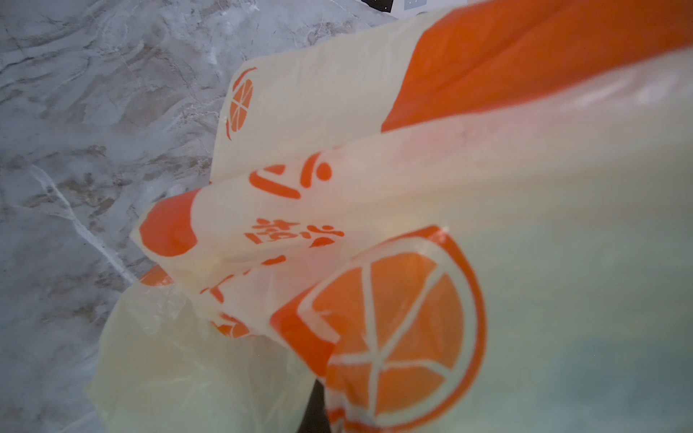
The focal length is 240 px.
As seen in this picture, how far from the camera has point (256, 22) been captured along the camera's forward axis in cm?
30.6

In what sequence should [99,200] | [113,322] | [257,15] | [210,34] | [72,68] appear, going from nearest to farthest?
[113,322] < [99,200] < [72,68] < [210,34] < [257,15]

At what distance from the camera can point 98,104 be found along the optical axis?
21.8 centimetres

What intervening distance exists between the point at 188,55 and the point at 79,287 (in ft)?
0.76

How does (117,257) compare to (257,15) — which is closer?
(117,257)

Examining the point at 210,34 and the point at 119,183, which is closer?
the point at 119,183

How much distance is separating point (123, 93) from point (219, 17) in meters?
0.14

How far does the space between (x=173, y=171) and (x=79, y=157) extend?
67mm

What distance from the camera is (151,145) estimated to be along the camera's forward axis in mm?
223

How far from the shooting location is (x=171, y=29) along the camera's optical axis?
263mm

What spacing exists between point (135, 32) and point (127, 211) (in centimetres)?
18.3

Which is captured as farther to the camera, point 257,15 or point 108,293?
point 257,15

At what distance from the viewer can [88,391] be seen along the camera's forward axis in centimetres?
16.2

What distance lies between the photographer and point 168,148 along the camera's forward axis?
22.7 cm

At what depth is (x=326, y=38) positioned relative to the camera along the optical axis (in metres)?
0.34

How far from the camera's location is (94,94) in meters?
0.22

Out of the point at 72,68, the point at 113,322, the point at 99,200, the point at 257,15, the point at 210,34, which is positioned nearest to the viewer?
the point at 113,322

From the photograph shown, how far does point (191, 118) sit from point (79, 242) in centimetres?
13.6

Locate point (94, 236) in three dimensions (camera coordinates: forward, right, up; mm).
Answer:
(190, -195, -7)

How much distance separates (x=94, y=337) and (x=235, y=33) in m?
0.32

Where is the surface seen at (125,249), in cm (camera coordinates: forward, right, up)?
(19.5, -17.5, -1.7)

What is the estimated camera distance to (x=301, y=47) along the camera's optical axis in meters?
0.32

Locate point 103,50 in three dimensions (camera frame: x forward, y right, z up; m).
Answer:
(0.232, -0.229, 0.157)
